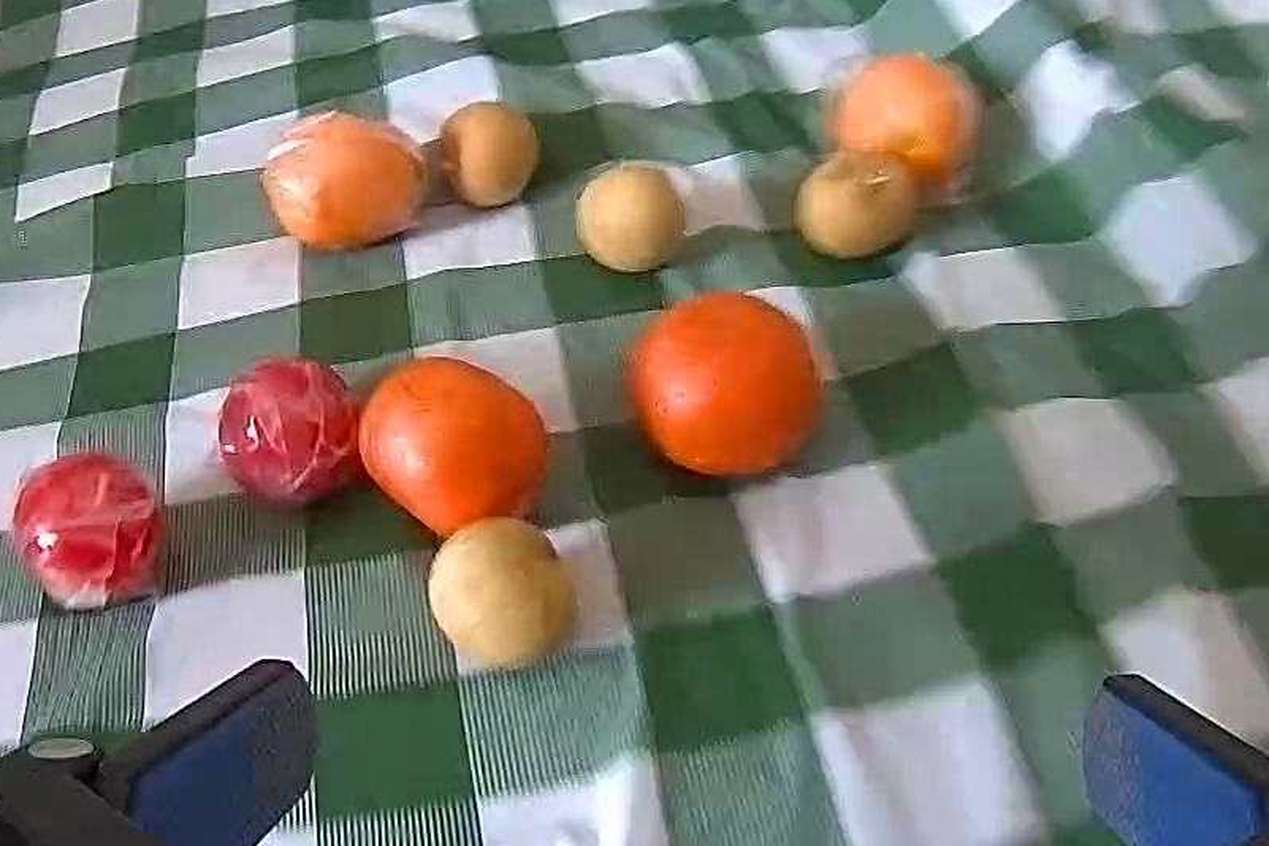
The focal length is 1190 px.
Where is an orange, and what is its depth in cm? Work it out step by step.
Location: (724, 385)
Opposite edges: (636, 419), (816, 355)
Apparent span = √((816 - 636)² + (419 - 355)²) = 191 px
Real span ≈ 3.8 cm
Depth = focal length · real span / apparent span = 1190 · 3.8 / 191 = 23.7 cm
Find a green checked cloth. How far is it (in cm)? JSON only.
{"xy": [1188, 354], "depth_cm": 26.1}
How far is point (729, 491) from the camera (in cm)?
23.7
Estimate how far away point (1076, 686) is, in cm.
19.6
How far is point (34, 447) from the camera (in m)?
0.246
